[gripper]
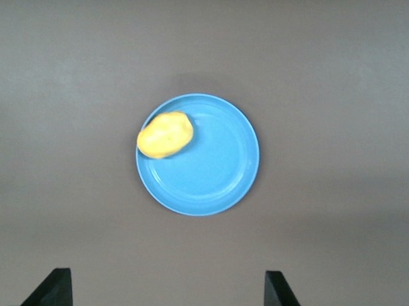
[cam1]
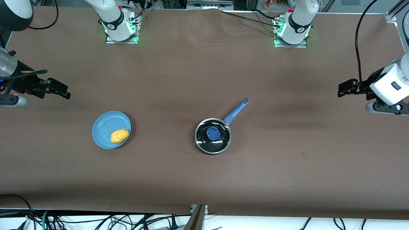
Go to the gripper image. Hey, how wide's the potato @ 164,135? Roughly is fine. Approx. 9 cm
